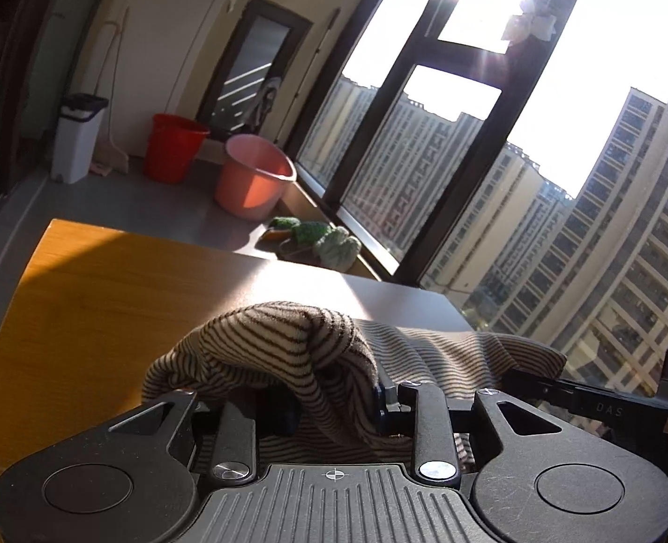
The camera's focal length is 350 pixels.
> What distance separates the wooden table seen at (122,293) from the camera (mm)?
265 mm.
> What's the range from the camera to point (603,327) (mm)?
800 mm.
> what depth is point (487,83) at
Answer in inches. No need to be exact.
44 in.
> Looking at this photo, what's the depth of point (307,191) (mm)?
1937 mm.
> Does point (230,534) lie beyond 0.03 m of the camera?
Yes.
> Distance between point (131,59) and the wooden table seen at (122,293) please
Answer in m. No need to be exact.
1.88 m.
